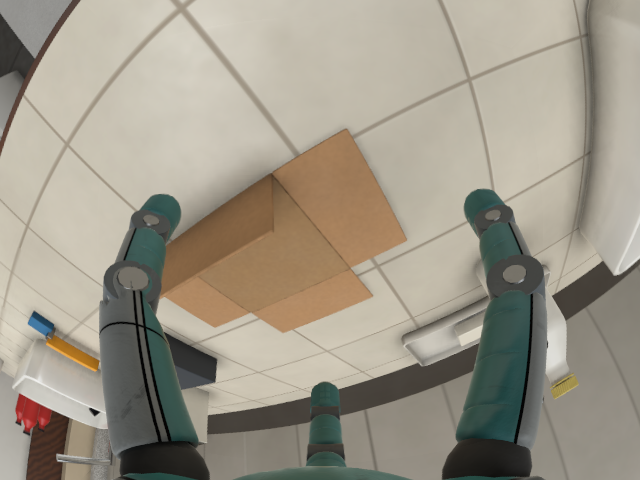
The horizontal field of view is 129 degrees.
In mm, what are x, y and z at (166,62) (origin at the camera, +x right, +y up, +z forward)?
(-104, 120, 146)

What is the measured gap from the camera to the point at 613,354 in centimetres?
34.2

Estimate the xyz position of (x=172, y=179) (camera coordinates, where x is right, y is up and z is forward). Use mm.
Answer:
(-121, 50, 209)

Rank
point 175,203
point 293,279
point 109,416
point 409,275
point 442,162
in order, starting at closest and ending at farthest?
1. point 109,416
2. point 175,203
3. point 442,162
4. point 293,279
5. point 409,275

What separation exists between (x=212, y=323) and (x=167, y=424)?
340mm

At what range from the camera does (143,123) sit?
0.566 ft

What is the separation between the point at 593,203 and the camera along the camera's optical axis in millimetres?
254

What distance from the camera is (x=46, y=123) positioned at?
0.146 m

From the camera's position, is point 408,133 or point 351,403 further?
point 351,403

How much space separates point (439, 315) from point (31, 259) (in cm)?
61.0

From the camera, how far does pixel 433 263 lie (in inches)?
12.61

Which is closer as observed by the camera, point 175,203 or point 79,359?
point 175,203

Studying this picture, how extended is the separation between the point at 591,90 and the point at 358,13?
26.3 centimetres

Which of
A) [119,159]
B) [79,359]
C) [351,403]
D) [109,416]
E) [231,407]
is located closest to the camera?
[109,416]

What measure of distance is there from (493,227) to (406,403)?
63.5 centimetres

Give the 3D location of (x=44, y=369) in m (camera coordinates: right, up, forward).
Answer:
(-0.574, -0.270, 0.346)

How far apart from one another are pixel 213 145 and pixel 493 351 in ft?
0.688

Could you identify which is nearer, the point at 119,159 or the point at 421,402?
the point at 119,159

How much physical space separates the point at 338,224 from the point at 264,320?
17.8cm

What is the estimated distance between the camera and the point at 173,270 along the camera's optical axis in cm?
21.5

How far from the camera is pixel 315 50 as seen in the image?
6.21 inches

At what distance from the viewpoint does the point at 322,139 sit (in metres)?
0.204

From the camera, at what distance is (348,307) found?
361 millimetres
